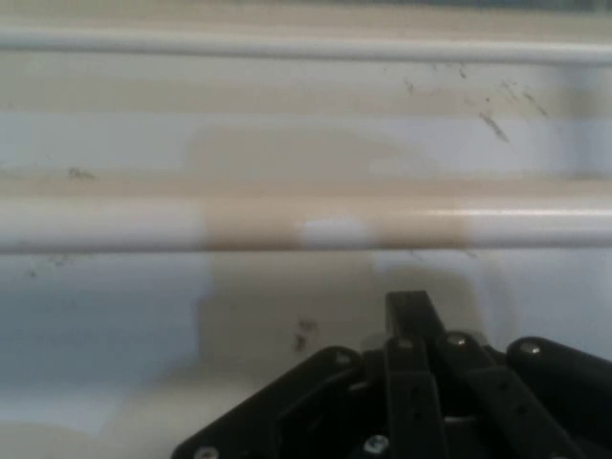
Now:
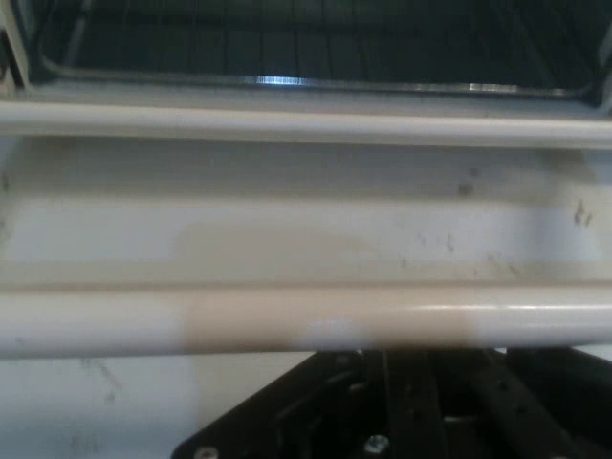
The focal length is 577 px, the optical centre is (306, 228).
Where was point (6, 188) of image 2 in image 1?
out of view
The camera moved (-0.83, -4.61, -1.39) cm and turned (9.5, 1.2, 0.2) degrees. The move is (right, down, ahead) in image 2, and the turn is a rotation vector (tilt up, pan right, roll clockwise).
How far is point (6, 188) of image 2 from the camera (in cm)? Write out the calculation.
In image 1: out of view, so can't triangulate
Depth ≈ 36.1 cm
